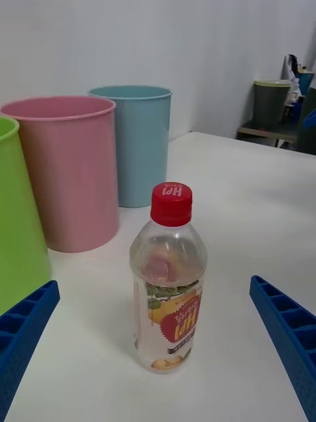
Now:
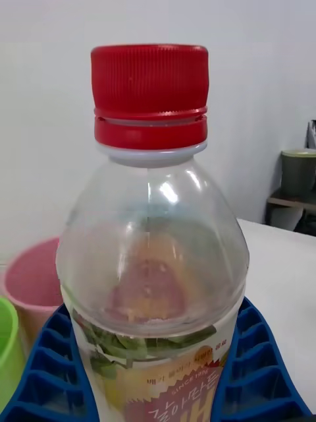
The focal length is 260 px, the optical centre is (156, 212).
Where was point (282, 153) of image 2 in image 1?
[255, 83]
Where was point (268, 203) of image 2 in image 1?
[238, 132]
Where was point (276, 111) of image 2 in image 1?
[252, 33]
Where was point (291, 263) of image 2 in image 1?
[249, 162]
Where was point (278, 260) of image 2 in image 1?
[239, 161]
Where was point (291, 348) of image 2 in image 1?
[239, 209]
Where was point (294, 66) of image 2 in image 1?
out of view
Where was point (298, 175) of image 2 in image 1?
[268, 105]
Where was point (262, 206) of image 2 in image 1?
[233, 133]
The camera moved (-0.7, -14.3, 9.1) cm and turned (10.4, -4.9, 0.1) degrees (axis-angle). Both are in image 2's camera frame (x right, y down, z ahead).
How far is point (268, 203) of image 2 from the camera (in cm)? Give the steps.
In image 1: (238, 132)
Lens distortion: small
Without the rotation = (238, 132) rotated by (-10.4, 4.9, -0.1) degrees = (259, 180)
Disparity in y = 180 - 203 = -23 px
Pixels from centre = 180 - 212 = -32 px
Depth = (focal length · move down - pixels from centre · move ahead) / disparity = (260 · (-14.3) - (-32) · 9.1) / (-23) = (-3718 - (-291.2)) / (-23) = -3426.8 / (-23) = 149.0 cm
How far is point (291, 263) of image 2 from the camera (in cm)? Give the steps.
In image 1: (249, 162)
Lens distortion: small
Without the rotation = (249, 162) rotated by (-10.4, 4.9, -0.1) degrees = (273, 209)
Disparity in y = 209 - 263 = -54 px
Pixels from centre = 209 - 212 = -3 px
Depth = (focal length · move down - pixels from centre · move ahead) / disparity = (260 · (-14.3) - (-3) · 9.1) / (-54) = (-3718 - (-27.3)) / (-54) = -3690.7 / (-54) = 68.3 cm
